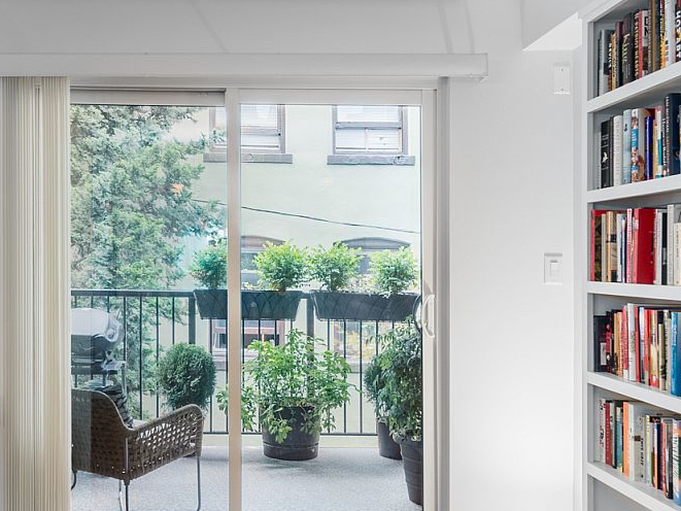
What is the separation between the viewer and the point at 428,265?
3.68 meters

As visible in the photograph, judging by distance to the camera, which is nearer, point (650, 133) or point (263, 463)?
point (650, 133)

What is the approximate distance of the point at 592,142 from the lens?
2.99 m

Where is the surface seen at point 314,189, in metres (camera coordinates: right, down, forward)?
(-0.12, -0.31, 3.63)

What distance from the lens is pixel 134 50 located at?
3.38 m

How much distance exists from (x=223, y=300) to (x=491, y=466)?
141 centimetres

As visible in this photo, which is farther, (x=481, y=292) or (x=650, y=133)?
(x=481, y=292)

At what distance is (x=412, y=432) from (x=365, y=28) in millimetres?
1852

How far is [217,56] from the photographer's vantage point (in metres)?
3.38

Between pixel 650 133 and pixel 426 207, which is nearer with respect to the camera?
pixel 650 133

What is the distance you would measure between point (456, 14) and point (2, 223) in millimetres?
2230

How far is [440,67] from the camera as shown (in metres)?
3.51

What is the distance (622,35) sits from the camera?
2.80m

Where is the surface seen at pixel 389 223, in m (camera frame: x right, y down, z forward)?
(0.22, -0.15, 3.68)

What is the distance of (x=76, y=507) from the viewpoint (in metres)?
3.47

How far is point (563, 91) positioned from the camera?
3664 millimetres

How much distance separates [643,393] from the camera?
103 inches

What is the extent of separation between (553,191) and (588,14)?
3.02 ft

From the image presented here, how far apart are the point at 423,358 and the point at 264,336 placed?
0.74m

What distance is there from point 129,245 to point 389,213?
1216mm

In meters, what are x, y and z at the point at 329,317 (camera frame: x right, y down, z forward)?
(-0.06, 0.29, 3.65)
